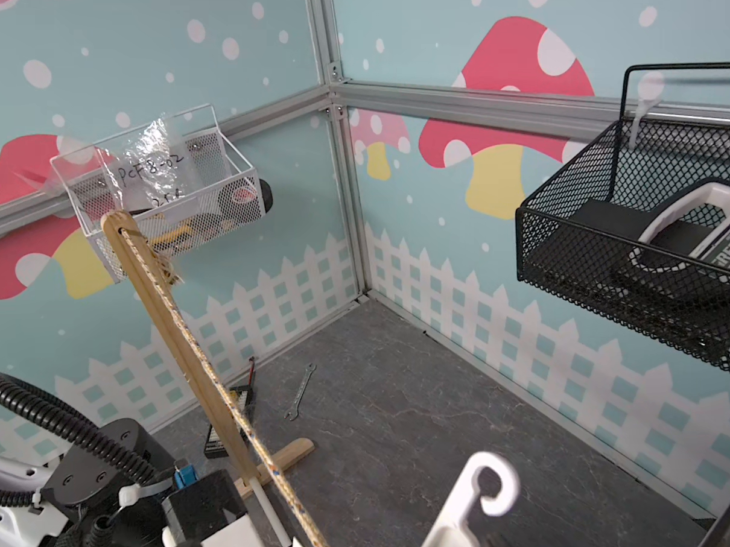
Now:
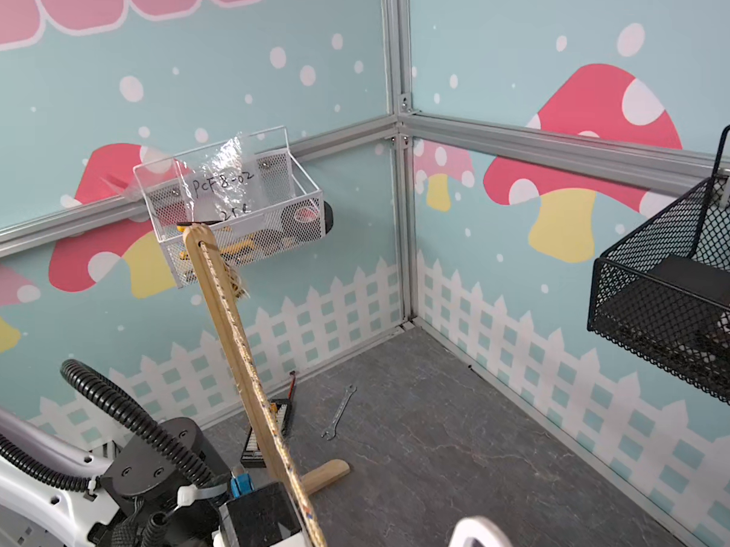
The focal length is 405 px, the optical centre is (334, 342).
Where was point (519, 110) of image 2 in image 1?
[445, 70]
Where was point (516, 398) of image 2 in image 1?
[469, 357]
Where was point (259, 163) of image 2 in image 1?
[188, 144]
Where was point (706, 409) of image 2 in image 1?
[636, 344]
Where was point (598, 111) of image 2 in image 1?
[517, 64]
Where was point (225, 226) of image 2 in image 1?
[157, 213]
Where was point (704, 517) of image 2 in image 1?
[643, 445]
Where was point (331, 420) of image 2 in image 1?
[293, 401]
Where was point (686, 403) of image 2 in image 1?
[618, 341]
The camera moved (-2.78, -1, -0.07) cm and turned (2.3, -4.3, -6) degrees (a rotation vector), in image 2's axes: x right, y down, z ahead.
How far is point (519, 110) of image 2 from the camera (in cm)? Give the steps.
In image 1: (445, 70)
Lens distortion: small, but non-square pixels can throw off triangulation
Depth by eye ≈ 57.4 cm
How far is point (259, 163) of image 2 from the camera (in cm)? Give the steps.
In image 1: (188, 144)
Lens distortion: small, but non-square pixels can throw off triangulation
Depth by eye ≈ 65.9 cm
